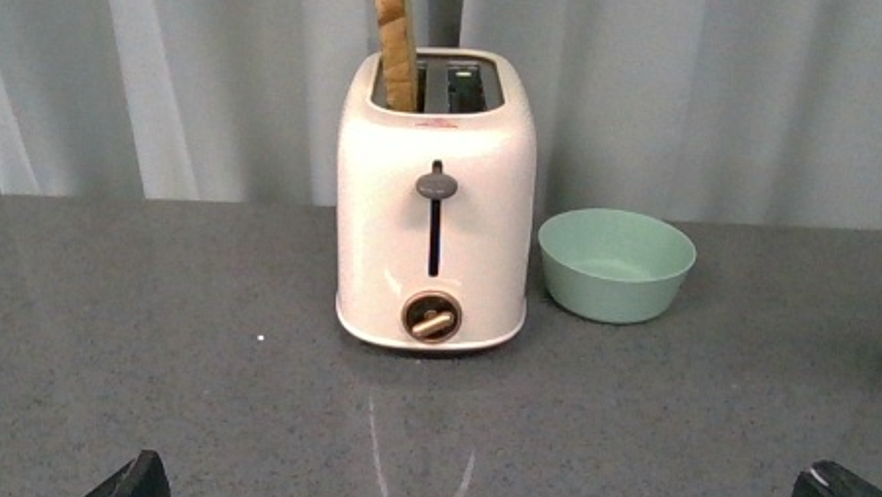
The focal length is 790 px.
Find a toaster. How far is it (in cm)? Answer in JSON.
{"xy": [437, 181], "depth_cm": 45.3}
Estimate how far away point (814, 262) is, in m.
0.690
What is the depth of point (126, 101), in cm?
73.5
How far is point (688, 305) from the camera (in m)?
0.622
